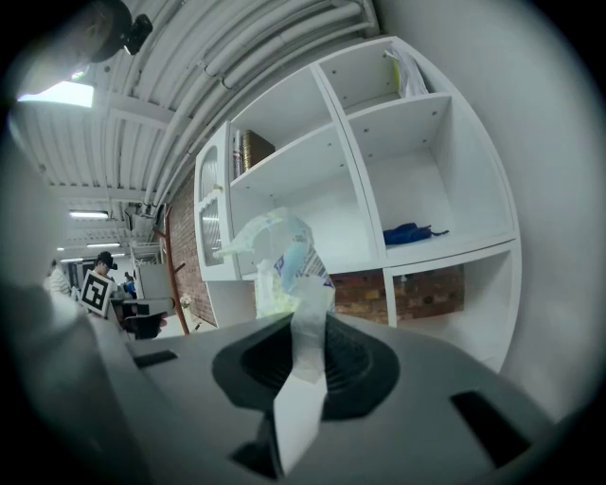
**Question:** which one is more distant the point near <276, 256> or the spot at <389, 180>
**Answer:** the spot at <389, 180>

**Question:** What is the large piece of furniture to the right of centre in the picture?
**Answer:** It is a white shelving unit with open compartments.

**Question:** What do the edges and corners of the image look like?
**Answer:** Dark and rounded, with fisheye distortion

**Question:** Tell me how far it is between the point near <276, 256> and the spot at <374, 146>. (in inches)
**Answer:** 17.0 in

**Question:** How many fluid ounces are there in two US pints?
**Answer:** 32 fluid ounces

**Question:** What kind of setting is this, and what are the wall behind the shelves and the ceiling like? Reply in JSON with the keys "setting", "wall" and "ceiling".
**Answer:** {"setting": "indoor room", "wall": "brick", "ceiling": "white with exposed pipes"}

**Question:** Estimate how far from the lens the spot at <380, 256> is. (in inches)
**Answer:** 9.5 in

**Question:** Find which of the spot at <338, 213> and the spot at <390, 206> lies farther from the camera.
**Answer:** the spot at <338, 213>

